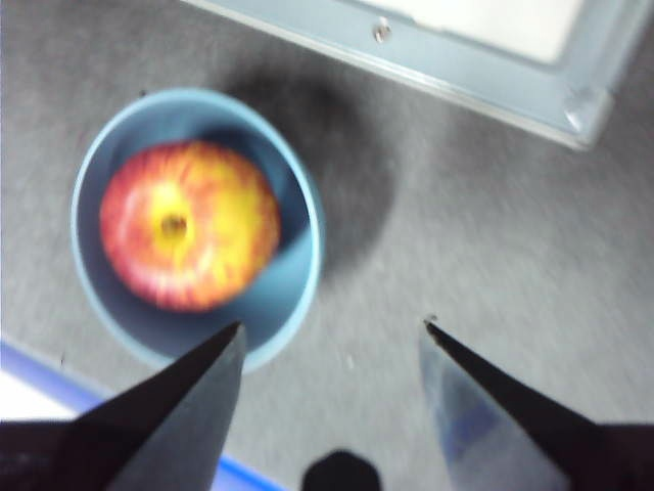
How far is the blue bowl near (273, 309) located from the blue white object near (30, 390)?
20.5 cm
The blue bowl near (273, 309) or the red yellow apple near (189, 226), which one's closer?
the red yellow apple
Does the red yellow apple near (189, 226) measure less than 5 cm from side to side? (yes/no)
no
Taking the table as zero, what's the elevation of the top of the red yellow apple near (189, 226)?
6.5 cm
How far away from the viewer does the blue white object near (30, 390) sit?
30.9 cm
